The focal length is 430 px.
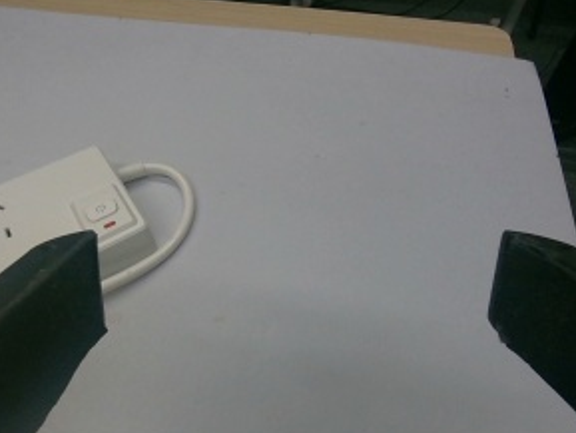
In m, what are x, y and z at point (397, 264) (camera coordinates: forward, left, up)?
(0.262, -0.064, -0.028)

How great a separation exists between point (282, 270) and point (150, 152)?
13.9 cm

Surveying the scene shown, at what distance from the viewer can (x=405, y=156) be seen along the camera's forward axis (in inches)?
12.57

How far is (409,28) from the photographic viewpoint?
0.457 meters

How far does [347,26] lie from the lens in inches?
17.94

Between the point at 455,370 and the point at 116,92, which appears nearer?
the point at 455,370

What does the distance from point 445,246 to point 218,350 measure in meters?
0.149

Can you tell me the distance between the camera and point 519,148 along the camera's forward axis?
32.7 cm

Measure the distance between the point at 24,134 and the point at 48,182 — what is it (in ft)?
0.310

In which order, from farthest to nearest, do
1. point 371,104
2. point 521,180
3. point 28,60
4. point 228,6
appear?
point 228,6 > point 28,60 > point 371,104 > point 521,180

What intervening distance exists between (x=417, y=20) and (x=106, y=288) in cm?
41.3

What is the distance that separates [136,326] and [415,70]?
309mm

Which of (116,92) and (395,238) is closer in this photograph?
(395,238)

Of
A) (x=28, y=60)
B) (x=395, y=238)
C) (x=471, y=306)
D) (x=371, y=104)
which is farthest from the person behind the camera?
(x=28, y=60)

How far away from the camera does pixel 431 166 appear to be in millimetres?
313

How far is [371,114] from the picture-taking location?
347mm

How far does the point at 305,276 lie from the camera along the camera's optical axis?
0.836ft

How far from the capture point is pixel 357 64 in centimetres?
38.9

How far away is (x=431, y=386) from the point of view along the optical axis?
0.717 feet

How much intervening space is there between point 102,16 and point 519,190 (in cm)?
42.3

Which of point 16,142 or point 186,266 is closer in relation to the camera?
point 186,266

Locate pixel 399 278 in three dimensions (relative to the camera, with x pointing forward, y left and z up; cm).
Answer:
(25.6, -6.4, -3.6)

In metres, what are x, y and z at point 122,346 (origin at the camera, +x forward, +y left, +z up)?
(0.224, 0.088, -0.069)
